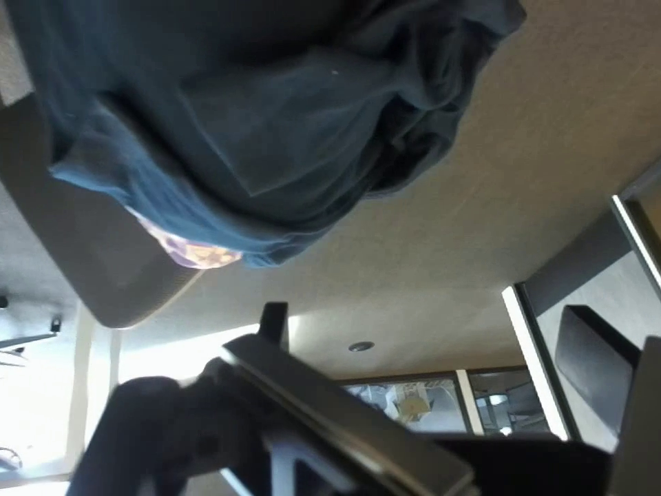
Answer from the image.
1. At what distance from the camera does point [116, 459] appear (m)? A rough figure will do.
0.08 m
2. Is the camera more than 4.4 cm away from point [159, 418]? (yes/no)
yes
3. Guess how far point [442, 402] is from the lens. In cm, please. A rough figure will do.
478 cm
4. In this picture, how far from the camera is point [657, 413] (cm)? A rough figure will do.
9 cm
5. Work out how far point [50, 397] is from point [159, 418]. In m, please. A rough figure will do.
3.99 m
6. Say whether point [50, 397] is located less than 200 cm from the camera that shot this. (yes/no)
no
